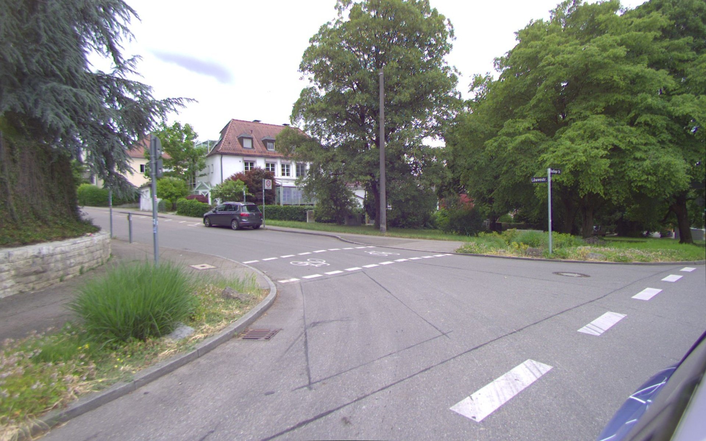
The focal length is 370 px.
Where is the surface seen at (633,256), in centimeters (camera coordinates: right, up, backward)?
(946, -129, -1213)

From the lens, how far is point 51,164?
9.70 m

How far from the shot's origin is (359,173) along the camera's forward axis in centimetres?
2179

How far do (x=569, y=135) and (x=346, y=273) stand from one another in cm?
1523

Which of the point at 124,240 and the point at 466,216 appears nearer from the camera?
the point at 124,240

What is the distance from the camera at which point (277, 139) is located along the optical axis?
81.9ft

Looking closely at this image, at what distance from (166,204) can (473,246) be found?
1216 inches

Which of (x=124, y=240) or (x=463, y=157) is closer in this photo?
(x=124, y=240)

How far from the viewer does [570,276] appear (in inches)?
354

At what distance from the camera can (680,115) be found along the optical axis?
62.6 ft

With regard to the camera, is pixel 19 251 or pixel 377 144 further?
pixel 377 144

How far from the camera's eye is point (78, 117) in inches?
386

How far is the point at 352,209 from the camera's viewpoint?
31610mm

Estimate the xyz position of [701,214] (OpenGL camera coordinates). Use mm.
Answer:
(30918, 132, -31973)

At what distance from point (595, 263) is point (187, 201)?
29.3 metres

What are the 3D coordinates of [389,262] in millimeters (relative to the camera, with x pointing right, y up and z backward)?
(1223, -1349, -10961)

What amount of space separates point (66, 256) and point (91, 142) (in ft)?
9.73

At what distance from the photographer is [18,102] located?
644cm

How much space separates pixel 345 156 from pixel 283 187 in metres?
16.7

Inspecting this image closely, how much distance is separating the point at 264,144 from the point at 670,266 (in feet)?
128

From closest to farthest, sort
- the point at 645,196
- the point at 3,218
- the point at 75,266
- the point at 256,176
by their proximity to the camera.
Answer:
1. the point at 3,218
2. the point at 75,266
3. the point at 645,196
4. the point at 256,176

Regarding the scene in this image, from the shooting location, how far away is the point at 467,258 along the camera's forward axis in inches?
480

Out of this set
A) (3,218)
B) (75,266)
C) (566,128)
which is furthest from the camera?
(566,128)
